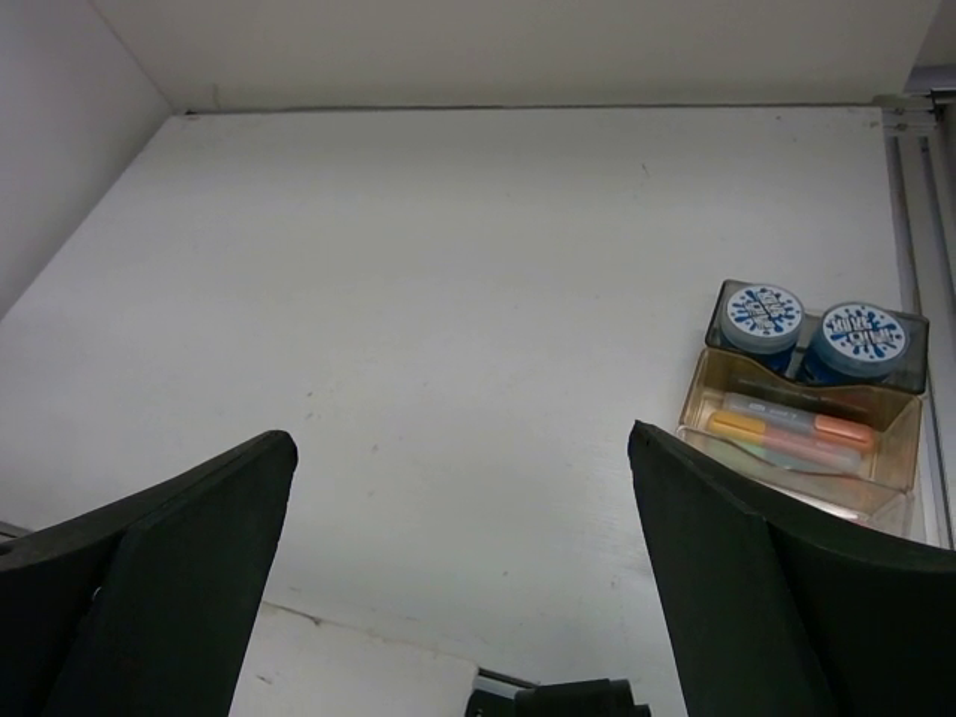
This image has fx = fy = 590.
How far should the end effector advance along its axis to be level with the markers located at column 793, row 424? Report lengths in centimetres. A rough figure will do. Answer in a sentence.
Looking down the gripper's axis, the fingertips are behind the markers located at column 793, row 424 by 19 cm.
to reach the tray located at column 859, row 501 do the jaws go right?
yes
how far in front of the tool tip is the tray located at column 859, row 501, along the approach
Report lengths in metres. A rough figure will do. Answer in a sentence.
The gripper's remaining advance to be level with the tray located at column 859, row 501 is 0.13 m.
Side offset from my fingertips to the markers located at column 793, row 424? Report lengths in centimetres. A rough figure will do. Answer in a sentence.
The arm's lateral step to align the jaws with the markers located at column 793, row 424 is 27 cm to the right.
